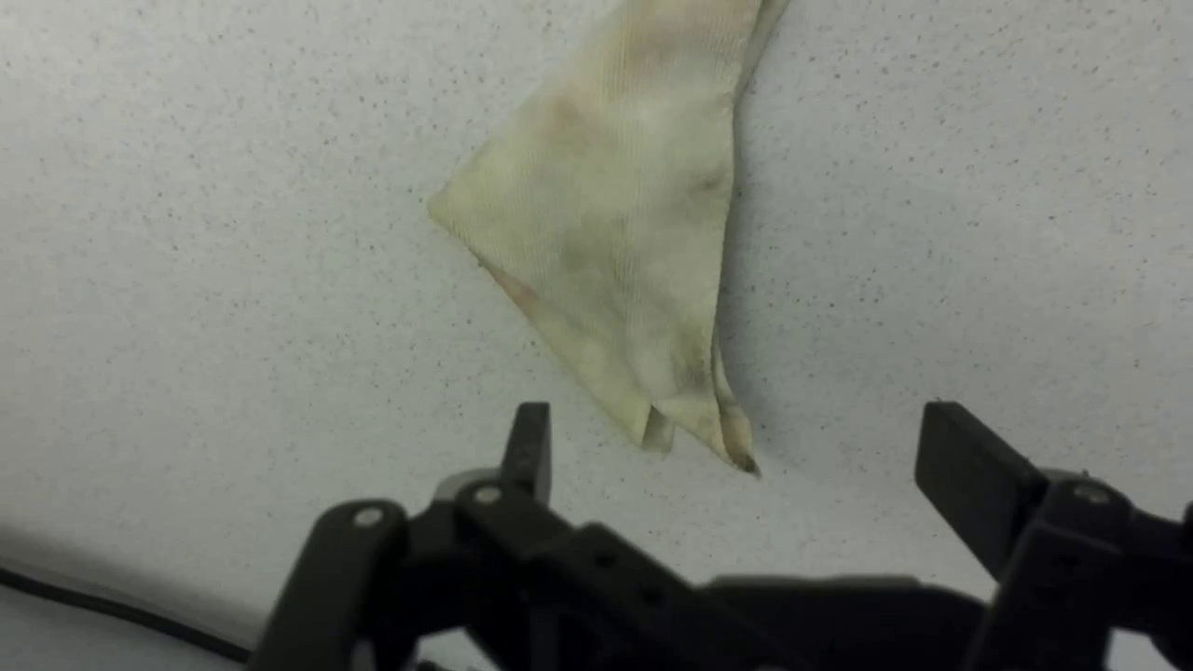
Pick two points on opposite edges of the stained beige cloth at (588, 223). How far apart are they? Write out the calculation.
Real span ≈ 13.7 cm
Edges: (431, 214), (723, 232)
Span in the image = √((723 − 431)² + (232 − 214)²) = 293 px
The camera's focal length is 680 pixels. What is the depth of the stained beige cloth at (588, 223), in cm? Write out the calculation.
Depth = focal length × real span / span in the image = 680 × 13.7 / 293 = 31.8 cm
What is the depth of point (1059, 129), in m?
0.298
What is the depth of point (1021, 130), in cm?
30.0
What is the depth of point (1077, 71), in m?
0.287
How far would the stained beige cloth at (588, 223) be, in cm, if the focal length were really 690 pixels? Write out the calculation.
Depth = focal length × real span / span in the image = 690 × 13.7 / 293 = 32.3 cm
